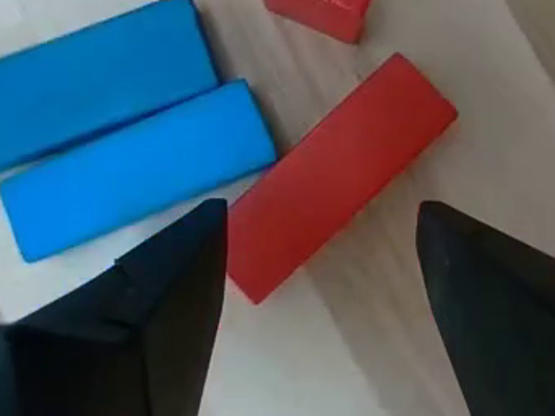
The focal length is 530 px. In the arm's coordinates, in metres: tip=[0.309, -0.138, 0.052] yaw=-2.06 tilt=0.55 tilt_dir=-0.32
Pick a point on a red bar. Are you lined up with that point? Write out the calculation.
Red bar: at (341, 174)
Going straight down, the gripper lands at: (329, 227)
Gap right in the picture: about 0.004 m
Gap up in the picture: about 0.014 m
Picture right, in the arm's axes = (cos(yaw), sin(yaw)) = (cos(-2.06), sin(-2.06)) = (-0.470, -0.883)
Picture up, in the arm's axes = (-sin(yaw), cos(yaw)) = (0.883, -0.470)
Move = gap right * picture right + gap up * picture up = 0.004 * (-0.470, -0.883) + 0.014 * (0.883, -0.470) = (0.010, -0.010) m
Goal = tip + move = (0.309, -0.138) + (0.010, -0.010) = (0.319, -0.148) m
Length of the move = sqrt(0.010^2 + (-0.010)^2) = 0.014 m
Lined up (within 0.02 m)? 0.014 < 0.02, so yes
